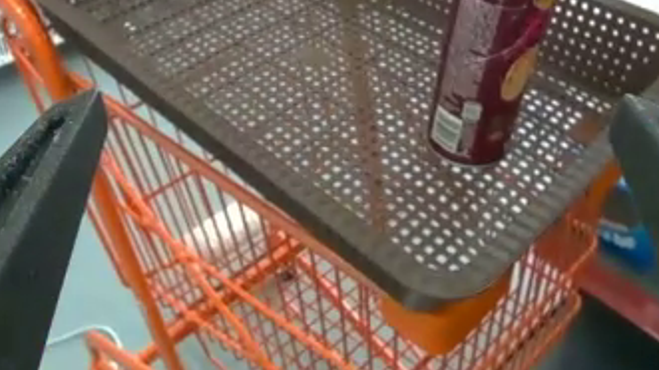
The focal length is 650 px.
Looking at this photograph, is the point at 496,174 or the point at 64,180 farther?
the point at 496,174

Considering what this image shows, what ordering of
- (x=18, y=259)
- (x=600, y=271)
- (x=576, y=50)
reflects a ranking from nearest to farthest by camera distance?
1. (x=18, y=259)
2. (x=576, y=50)
3. (x=600, y=271)

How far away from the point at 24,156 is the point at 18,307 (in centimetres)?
2.7

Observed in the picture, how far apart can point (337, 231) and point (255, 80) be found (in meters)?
0.23

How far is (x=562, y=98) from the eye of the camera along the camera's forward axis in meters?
0.57

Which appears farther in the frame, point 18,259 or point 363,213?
point 363,213

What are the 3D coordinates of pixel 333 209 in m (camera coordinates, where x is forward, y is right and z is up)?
(0.409, 0.002, -0.015)

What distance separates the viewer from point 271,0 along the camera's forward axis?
66.3cm

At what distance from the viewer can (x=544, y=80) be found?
588 mm

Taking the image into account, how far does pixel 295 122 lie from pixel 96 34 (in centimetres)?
17.1

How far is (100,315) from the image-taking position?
1298 mm

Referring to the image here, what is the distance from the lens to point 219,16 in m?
0.64

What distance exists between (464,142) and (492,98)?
0.153 ft

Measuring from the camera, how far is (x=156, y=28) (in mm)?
629

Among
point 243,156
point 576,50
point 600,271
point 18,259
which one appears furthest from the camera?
point 600,271

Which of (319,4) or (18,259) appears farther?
(319,4)

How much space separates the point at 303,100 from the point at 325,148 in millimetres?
60

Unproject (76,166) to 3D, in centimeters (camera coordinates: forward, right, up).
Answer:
(11.2, -4.3, 0.3)

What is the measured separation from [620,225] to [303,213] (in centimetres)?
53.5

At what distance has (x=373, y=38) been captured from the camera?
0.62 meters

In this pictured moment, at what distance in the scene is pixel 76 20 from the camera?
514 mm

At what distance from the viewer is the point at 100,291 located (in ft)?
4.38

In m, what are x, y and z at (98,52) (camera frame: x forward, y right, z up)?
(0.489, -0.174, 0.100)
